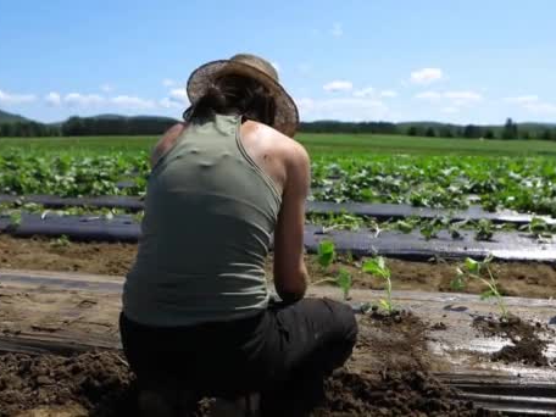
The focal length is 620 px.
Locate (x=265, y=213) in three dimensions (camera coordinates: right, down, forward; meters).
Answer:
(-0.04, 0.02, 1.91)

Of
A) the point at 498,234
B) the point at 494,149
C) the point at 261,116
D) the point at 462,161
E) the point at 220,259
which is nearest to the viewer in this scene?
the point at 220,259

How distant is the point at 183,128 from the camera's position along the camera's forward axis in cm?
210

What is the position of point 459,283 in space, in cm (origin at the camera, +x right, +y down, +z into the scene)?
(98, 41, 336)

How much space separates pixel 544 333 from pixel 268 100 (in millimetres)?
1575

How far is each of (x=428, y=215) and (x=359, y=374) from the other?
4.16 metres

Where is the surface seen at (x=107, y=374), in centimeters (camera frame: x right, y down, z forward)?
(-67, 65, 246)

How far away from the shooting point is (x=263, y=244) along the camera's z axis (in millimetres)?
1939

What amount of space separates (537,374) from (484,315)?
61 centimetres

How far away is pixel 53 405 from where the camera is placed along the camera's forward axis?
236 cm

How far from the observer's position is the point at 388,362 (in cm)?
244

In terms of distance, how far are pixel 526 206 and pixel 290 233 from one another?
5334 mm

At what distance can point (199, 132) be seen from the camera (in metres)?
1.95

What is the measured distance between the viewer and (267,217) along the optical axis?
6.32 feet

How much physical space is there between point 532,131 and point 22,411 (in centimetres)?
5730

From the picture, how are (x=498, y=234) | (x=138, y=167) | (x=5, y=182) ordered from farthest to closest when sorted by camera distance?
1. (x=138, y=167)
2. (x=5, y=182)
3. (x=498, y=234)

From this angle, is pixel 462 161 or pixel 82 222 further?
pixel 462 161

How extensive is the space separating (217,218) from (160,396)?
23.3 inches

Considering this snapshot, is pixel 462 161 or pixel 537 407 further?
pixel 462 161

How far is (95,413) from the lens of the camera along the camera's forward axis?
232cm

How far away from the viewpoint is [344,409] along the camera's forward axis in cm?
233

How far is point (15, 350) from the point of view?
268 centimetres

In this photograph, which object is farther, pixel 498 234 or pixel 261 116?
pixel 498 234
